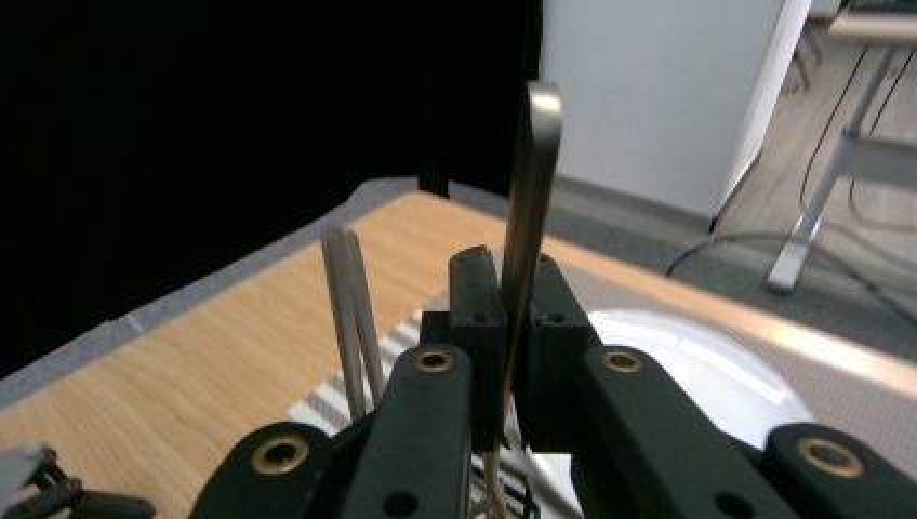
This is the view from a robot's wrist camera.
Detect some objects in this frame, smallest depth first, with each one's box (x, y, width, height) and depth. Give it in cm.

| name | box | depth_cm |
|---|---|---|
| white plate | [530, 311, 283, 199] | 34.8 |
| striped cloth | [288, 294, 294, 225] | 36.3 |
| metal frame desk | [766, 11, 151, 281] | 139.0 |
| white cabinet | [541, 0, 270, 218] | 161.2 |

